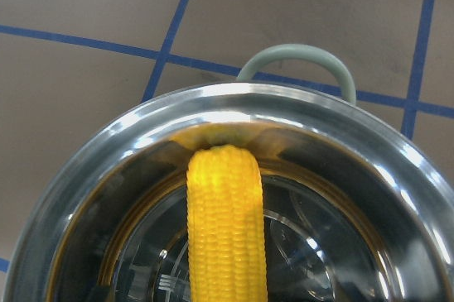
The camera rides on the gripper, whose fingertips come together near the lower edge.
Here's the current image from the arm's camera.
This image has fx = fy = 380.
Q: Would the gripper still be short of the corn at (x=224, y=189) after advancing 190 millimetres in the direction it points?
a. Yes
b. No
A: b
Q: how far sideways is the corn at (x=224, y=189) from the tool tip
A: Right 8 millimetres
